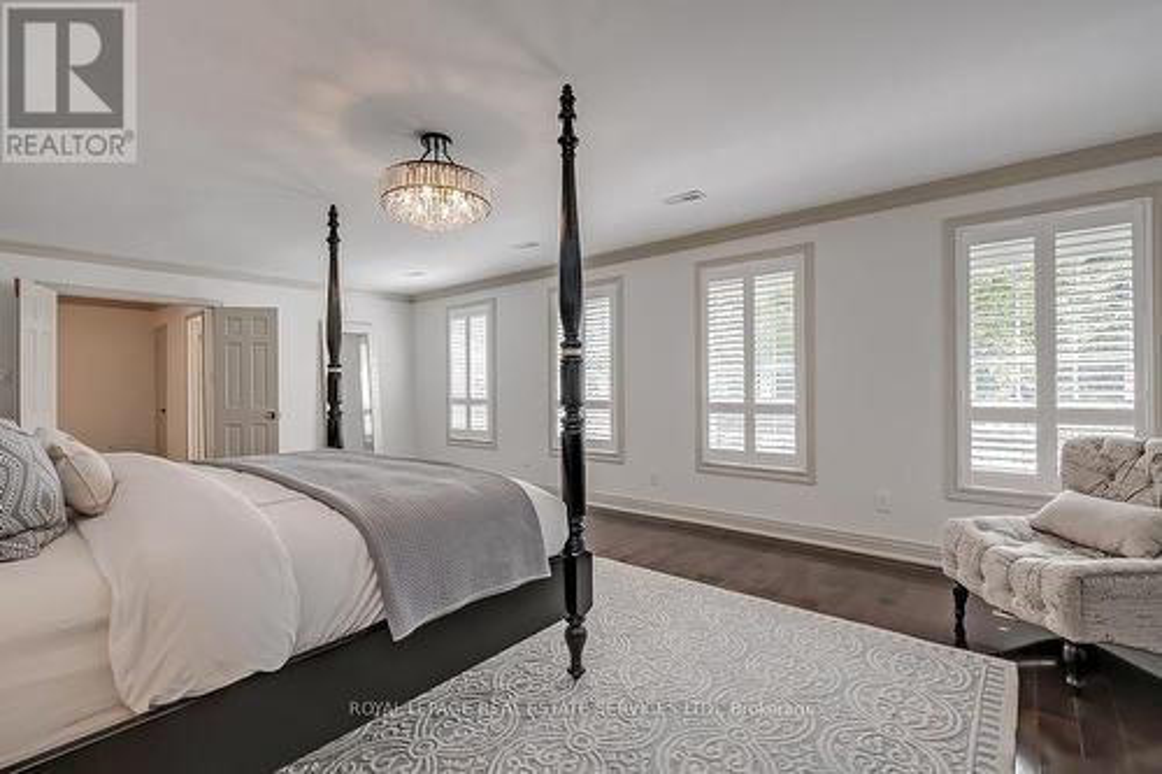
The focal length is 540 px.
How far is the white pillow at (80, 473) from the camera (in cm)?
162.8
